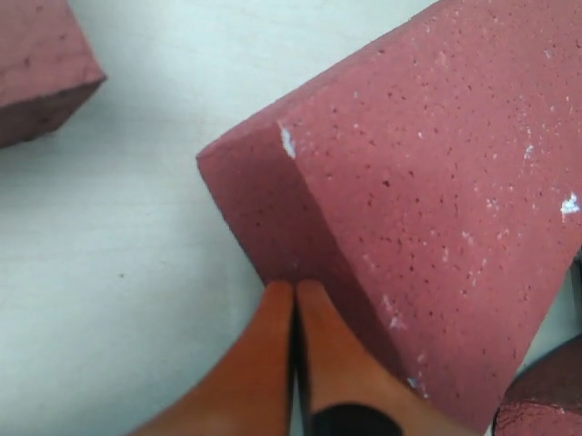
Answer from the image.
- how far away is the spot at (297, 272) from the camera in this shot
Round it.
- 13 cm.
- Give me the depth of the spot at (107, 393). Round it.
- 12 cm.
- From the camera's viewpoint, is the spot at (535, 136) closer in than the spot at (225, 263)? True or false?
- False.
